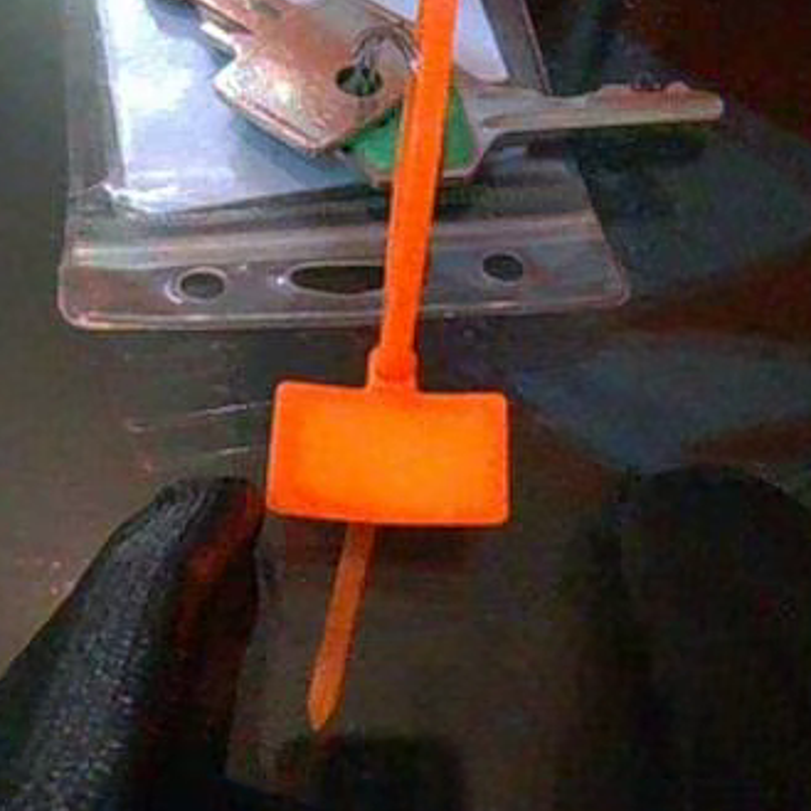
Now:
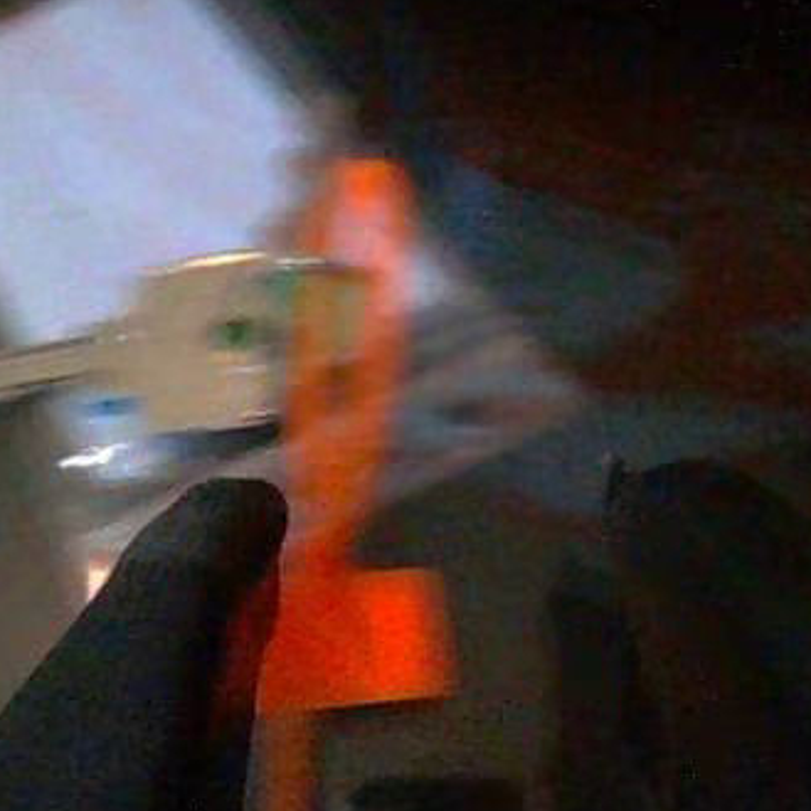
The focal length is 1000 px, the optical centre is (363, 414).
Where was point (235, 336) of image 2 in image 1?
moved
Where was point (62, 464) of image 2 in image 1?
moved
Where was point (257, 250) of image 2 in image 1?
moved
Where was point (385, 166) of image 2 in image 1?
moved
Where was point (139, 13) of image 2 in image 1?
out of view
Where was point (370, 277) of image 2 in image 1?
moved
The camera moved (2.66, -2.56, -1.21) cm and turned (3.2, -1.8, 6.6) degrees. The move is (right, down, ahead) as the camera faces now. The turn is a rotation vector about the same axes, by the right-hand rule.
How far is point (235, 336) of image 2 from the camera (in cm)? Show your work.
In image 1: it moved, so can't triangulate
Depth by eye ≈ 14.3 cm
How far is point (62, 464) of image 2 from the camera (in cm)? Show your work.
In image 1: it moved, so can't triangulate
Depth by eye ≈ 13.9 cm
